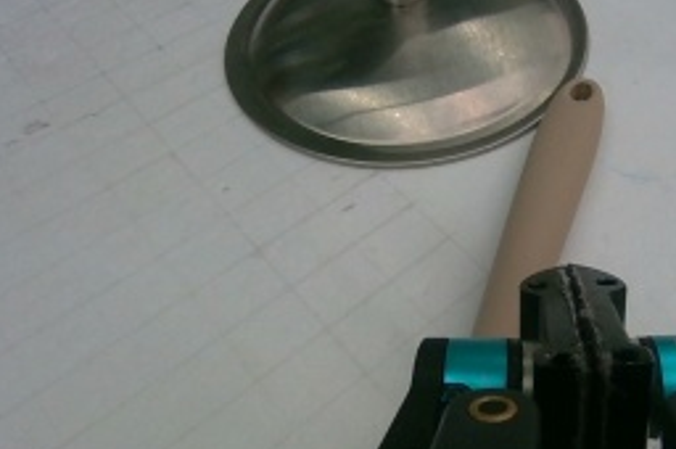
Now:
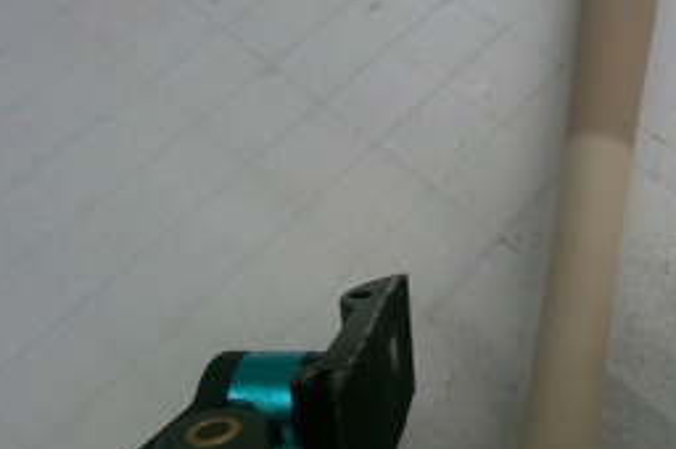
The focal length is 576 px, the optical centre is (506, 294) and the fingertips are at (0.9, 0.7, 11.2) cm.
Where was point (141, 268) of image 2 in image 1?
[120, 416]
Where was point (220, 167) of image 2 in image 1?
[200, 335]
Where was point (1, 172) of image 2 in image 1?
[30, 321]
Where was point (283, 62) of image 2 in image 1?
[268, 248]
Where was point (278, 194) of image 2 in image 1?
[241, 364]
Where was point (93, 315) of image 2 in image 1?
out of view
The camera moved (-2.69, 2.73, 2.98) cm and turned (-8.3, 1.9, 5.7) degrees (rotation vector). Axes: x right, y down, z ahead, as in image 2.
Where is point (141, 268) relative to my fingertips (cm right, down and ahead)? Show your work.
In image 1: (120, 416)
Lens distortion: small
Without the rotation = (120, 416) rotated by (8.3, -1.9, -5.7) degrees = (112, 371)
Parallax in y = 371 - 268 = 103 px
Pixels from centre = 371 - 294 = 77 px
Depth = (focal length * move down - pixels from centre * move ahead) / parallax = (576 * 2.73 - 77 * 2.98) / 103 = (1572.48 - 229.46) / 103 = 1343.02 / 103 = 13.0 cm
Right of the camera = (x - centre x) * depth / focal length = (141 - 506) * 13.0 / 576 = -8.2 cm
Down from the camera = (y - centre y) * depth / focal length = (268 - 294) * 13.0 / 576 = -0.6 cm
Offset = (right, down, depth) - fingertips = (-8.2, -0.6, 13.0) - (0.9, 0.7, 11.2) = (-9.1, -1.3, 1.8) cm
Between the fingers? no
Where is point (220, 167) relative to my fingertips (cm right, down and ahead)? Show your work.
In image 1: (200, 335)
Lens distortion: small
Without the rotation = (200, 335) rotated by (8.3, -1.9, -5.7) degrees = (178, 283)
Parallax in y = 283 - 167 = 116 px
Pixels from centre = 283 - 294 = -11 px
Depth = (focal length * move down - pixels from centre * move ahead) / parallax = (576 * 2.73 - (-11) * 2.98) / 116 = (1572.48 - (-32.78)) / 116 = 1605.26 / 116 = 13.8 cm
Right of the camera = (x - centre x) * depth / focal length = (220 - 506) * 13.8 / 576 = -6.9 cm
Down from the camera = (y - centre y) * depth / focal length = (167 - 294) * 13.8 / 576 = -3.0 cm
Offset = (right, down, depth) - fingertips = (-6.9, -3.0, 13.8) - (0.9, 0.7, 11.2) = (-7.8, -3.7, 2.6) cm
Between the fingers? no
